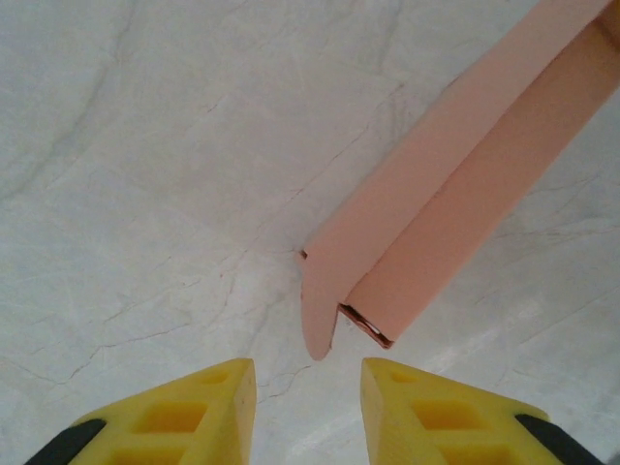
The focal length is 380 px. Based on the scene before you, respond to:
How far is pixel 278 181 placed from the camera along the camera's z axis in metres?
0.25

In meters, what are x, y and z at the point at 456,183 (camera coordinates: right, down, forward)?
(0.057, -0.019, 0.143)

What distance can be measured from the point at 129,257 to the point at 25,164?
0.09 meters

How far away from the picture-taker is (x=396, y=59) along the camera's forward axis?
25.2 cm

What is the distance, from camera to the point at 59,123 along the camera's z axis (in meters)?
0.25

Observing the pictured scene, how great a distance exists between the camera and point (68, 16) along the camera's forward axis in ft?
0.83

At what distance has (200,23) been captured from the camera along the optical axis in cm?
25.3

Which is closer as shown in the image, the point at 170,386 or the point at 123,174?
the point at 170,386

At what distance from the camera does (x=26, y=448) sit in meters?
0.24

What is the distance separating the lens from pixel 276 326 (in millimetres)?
247

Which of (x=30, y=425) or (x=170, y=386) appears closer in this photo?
(x=170, y=386)

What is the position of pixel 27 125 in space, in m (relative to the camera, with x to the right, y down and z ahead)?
(-0.185, -0.072, 0.252)

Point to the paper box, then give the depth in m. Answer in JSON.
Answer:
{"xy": [455, 203], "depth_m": 0.144}

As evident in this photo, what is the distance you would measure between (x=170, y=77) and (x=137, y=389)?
207 mm

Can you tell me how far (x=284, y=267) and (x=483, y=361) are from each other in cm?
14.4

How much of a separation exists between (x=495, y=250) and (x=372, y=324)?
0.14 metres

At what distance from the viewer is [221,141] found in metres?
0.25

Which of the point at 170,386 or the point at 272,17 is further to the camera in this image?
the point at 272,17
